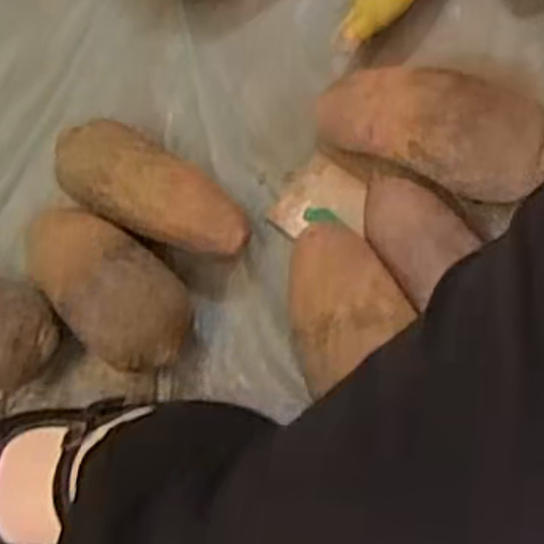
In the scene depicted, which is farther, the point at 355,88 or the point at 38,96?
the point at 38,96

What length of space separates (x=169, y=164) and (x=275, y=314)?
13.3 centimetres

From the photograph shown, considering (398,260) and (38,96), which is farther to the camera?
(38,96)

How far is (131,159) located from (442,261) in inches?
8.88

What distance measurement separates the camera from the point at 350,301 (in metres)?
0.607

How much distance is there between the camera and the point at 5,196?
0.703 metres

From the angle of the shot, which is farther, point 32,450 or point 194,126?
point 194,126

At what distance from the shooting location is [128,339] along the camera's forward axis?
61.4 centimetres

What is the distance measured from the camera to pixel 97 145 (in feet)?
2.100

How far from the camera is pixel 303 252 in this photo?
2.069ft

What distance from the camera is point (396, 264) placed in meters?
0.618

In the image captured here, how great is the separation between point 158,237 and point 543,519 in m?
0.414

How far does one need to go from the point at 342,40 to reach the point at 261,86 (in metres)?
0.076

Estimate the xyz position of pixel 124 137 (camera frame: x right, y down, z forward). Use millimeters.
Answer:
(-104, -95, 646)

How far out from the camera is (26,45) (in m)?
0.746

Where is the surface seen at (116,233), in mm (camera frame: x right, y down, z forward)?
(-106, -27, 635)

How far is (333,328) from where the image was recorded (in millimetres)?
600

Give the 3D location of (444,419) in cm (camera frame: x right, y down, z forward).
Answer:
(5.5, 4.6, 29.4)

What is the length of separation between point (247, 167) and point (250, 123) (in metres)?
0.035

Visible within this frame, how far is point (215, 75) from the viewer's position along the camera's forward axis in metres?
0.701

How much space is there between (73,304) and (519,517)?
0.399 m
